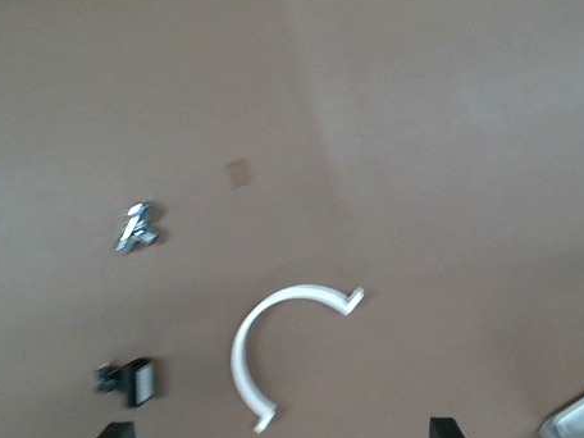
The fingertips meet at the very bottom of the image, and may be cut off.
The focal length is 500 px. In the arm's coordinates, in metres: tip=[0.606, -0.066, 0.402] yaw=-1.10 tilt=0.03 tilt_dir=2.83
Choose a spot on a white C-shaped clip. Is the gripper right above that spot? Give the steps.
White C-shaped clip: pixel (331, 297)
Spot straight below the gripper: (314, 258)
Error right in the picture: about 0.018 m
Error up in the picture: about -0.043 m
Picture right, in the arm's axes = (cos(yaw), sin(yaw)) = (cos(-1.10), sin(-1.10)) = (0.454, -0.891)
Picture up, in the arm's axes = (-sin(yaw), cos(yaw)) = (0.891, 0.454)
Move = error right * picture right + error up * picture up = 0.018 * (0.454, -0.891) + (-0.043) * (0.891, 0.454) = (-0.030, -0.036) m
Goal = tip + move = (0.606, -0.066) + (-0.030, -0.036) = (0.576, -0.102) m
Length of the move = sqrt((-0.030)^2 + (-0.036)^2) = 0.047 m
Lined up (within 0.02 m)? 0.047 >= 0.02, so no
